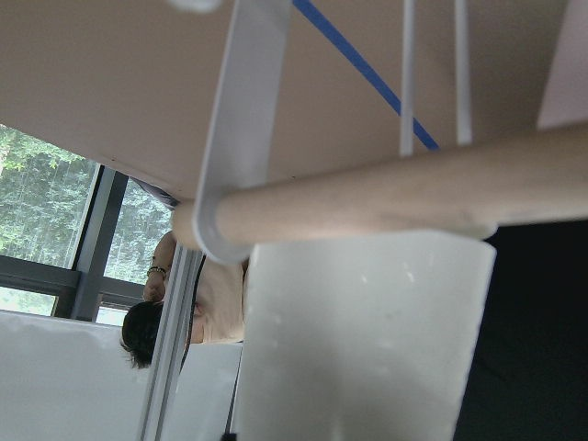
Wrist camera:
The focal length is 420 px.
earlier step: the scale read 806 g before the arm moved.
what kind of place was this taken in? it's an indoor room with big dark-framed windows that look out on green trees.
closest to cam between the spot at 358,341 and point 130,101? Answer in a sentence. The spot at 358,341 is in front.
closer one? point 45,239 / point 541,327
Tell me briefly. Point 541,327, I think.
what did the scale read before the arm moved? the scale read 806 g before the arm moved.
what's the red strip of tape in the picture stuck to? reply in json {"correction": "the strip of tape is blue, not red", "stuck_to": "a flat tan or brown surface"}
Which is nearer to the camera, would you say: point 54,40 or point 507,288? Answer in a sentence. It looks like point 54,40 is nearer.
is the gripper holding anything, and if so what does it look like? it's hard to tell what the gripper is doing, but a light wooden rod with a white hook-like piece around it is right up close to the camera.
